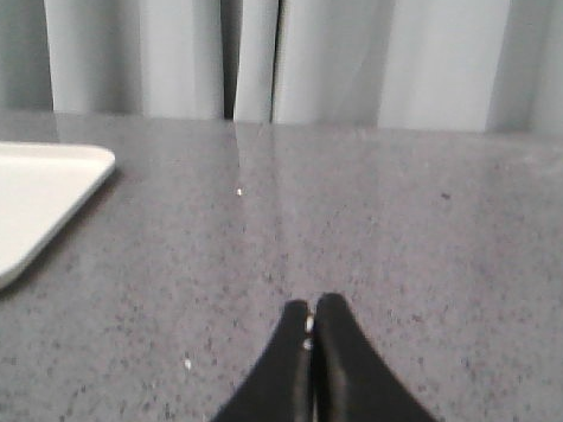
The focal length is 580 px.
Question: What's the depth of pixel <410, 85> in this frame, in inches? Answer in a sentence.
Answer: Pixel <410, 85> has a depth from the camera of 24.3 in.

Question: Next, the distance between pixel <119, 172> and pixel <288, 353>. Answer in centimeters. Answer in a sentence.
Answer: The actual distance between pixel <119, 172> and pixel <288, 353> is close to 41.8 cm.

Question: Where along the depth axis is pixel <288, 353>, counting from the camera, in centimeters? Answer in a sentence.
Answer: Pixel <288, 353> appears at a camera distance of 9.1 cm.

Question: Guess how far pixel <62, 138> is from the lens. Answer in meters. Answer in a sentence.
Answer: The range from the camera to pixel <62, 138> is 0.570 m.

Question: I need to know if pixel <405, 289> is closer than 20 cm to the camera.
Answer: Nope.

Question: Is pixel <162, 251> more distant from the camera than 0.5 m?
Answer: Nope.

